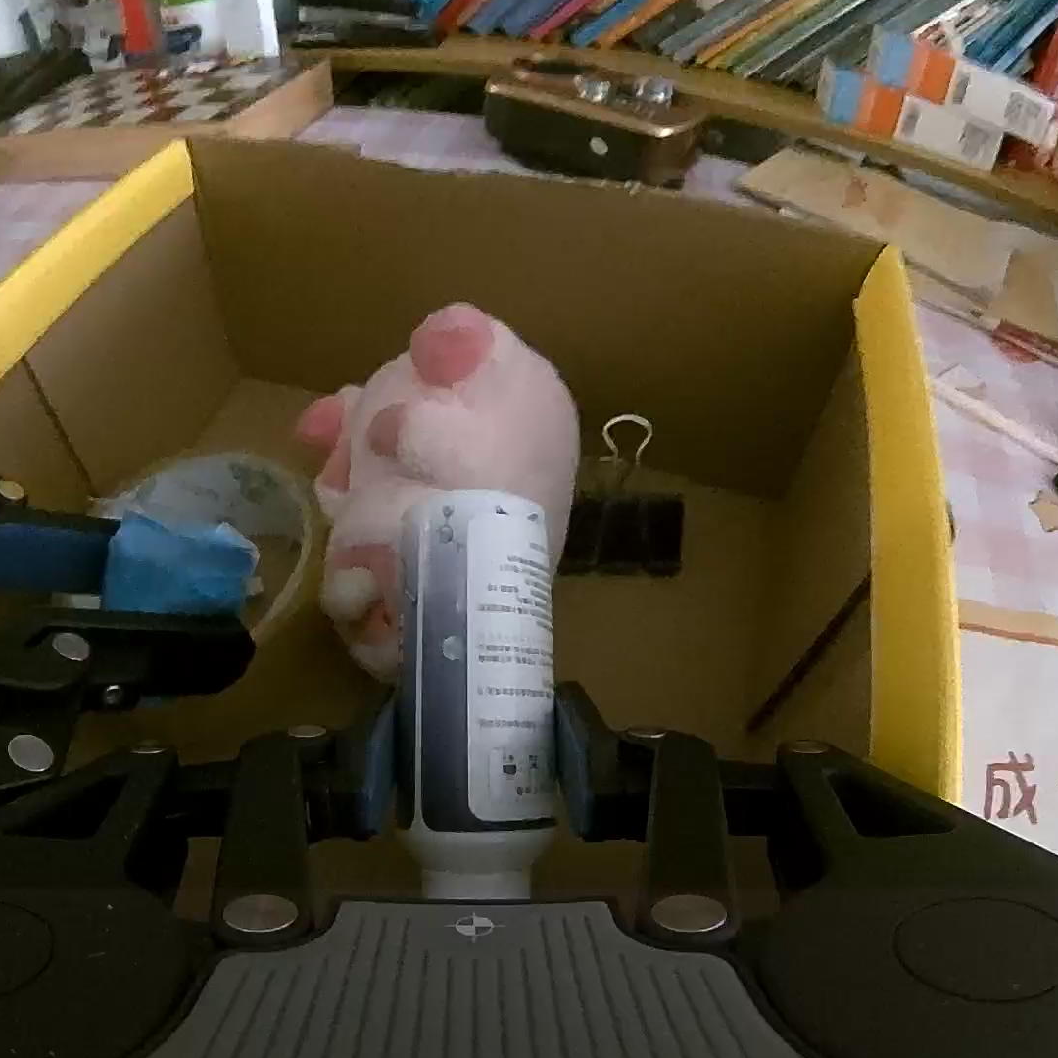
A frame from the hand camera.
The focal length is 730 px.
How far from the camera would you say the pink plush toy at <466, 409> is?

18.6cm

Looking at the pink plush paw at <451, 343>, how wide is it?

2.4cm

